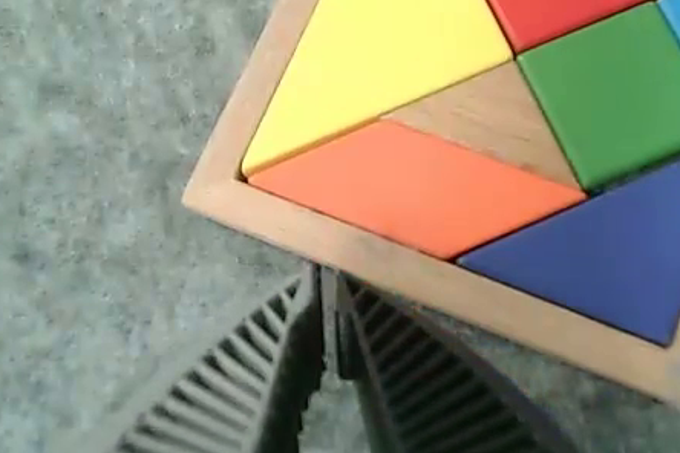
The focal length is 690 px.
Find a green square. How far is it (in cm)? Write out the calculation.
Pixel: (625, 101)
Opposite edges: (588, 26), (656, 163)
Span in pixels = √((656 - 588)² + (163 - 26)²) = 153 px
True span ≈ 3.5 cm
Distance from the camera = focal length · true span / span in pixels = 690 · 3.5 / 153 = 15.8 cm
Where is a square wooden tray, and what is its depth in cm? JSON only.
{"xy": [676, 375], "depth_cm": 14.0}
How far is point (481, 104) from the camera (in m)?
0.157
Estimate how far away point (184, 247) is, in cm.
16.3
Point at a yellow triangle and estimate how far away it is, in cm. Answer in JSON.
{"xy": [403, 25], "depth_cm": 16.3}
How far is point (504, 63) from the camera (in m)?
0.159
